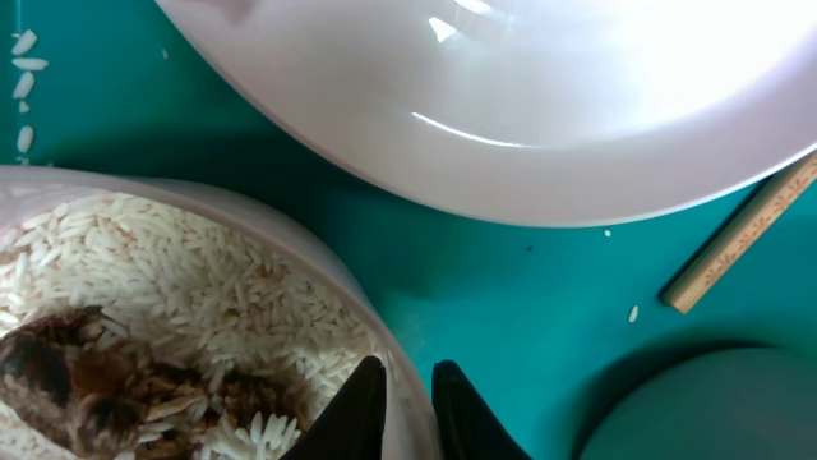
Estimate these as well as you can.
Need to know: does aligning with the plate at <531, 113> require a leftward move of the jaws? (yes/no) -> No
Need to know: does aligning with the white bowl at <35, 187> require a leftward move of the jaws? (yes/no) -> Yes
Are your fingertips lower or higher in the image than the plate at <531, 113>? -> Lower
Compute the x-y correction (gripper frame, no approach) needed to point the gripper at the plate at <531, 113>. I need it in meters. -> right: 0.030, then up: 0.054
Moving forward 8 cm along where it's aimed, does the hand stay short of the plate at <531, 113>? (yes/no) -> No
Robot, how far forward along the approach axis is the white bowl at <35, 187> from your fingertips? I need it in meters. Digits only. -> 0.014
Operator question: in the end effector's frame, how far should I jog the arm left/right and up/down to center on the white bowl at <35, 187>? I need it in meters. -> left: 0.081, then up: 0.041
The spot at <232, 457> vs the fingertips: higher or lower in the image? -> Lower
